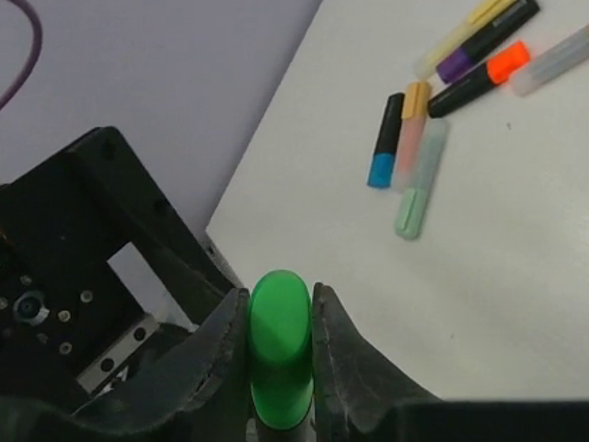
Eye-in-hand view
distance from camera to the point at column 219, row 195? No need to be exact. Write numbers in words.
Eighty-nine centimetres
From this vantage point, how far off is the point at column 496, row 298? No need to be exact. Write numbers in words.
Forty-two centimetres
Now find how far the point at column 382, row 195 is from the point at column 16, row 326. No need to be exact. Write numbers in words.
Forty centimetres
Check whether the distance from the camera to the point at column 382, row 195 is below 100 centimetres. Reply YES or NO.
YES
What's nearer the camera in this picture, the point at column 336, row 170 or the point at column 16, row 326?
The point at column 16, row 326
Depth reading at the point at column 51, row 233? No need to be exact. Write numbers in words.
Twenty-four centimetres
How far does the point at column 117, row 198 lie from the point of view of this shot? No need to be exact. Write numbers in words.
Twenty-three centimetres
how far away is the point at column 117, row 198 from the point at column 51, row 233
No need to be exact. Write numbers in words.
Three centimetres
